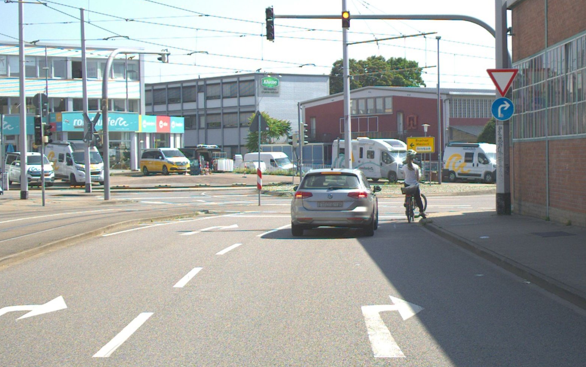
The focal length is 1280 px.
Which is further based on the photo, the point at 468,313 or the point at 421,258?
the point at 421,258

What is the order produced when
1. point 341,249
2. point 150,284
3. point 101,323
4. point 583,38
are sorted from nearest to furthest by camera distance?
1. point 101,323
2. point 150,284
3. point 341,249
4. point 583,38

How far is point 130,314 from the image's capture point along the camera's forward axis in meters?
13.3

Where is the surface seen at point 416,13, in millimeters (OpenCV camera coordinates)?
(4110, -5588, 42305)

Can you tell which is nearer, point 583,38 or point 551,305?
point 551,305

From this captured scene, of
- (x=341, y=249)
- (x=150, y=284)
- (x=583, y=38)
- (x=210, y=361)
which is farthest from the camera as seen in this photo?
(x=583, y=38)

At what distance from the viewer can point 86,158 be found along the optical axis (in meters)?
77.1

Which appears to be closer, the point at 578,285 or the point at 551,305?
the point at 551,305

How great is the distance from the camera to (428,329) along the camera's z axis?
12.0 m

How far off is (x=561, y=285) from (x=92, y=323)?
19.6 feet

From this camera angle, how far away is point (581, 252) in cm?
1993

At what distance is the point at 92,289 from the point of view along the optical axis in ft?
52.0

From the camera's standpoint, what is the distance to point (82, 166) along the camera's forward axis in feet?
254

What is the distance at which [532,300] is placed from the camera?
47.6ft

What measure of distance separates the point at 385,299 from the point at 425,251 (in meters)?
8.21

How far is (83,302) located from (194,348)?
12.7ft

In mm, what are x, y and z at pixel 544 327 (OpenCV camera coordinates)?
(2373, 1350, 12007)

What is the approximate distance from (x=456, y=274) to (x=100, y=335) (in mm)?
7506

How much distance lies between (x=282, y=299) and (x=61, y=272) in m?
4.96

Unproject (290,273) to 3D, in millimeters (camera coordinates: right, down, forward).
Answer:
(-36, 1278, 18319)

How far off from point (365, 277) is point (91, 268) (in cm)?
429

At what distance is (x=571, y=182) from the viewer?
27.5m

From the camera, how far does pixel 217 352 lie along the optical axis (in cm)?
1055
